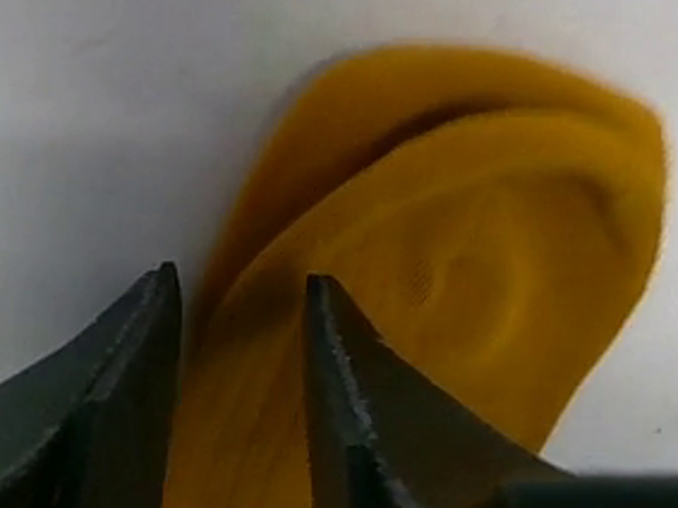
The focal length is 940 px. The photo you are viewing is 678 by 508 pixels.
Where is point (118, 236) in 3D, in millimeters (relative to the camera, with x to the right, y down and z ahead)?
(-35, -3, 145)

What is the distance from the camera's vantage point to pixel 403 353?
6.81 inches

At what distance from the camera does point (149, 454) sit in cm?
12.3

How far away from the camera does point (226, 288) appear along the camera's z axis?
0.155m

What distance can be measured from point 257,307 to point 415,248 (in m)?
0.029

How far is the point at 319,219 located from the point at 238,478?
2.00 inches

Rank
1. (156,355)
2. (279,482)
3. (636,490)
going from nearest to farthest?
(636,490) → (156,355) → (279,482)

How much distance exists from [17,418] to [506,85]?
0.345 ft

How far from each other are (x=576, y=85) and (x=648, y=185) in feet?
0.085

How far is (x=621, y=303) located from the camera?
18.9cm

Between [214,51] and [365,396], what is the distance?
0.067 m

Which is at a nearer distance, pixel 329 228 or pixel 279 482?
pixel 329 228

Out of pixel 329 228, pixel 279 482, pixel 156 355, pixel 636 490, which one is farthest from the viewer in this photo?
pixel 279 482

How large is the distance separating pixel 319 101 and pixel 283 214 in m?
0.019

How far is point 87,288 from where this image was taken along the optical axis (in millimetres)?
146

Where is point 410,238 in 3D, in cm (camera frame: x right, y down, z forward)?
(1.2, -0.3, 16.2)

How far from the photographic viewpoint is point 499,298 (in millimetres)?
176

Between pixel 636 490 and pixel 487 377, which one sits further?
pixel 487 377

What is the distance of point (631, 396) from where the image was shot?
0.209 metres

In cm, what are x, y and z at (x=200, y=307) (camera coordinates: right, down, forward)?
(-2.3, 0.9, 15.5)

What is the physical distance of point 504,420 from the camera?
0.189 meters

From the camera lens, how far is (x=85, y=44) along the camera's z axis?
5.16 inches

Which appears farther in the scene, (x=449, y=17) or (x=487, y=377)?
(x=487, y=377)
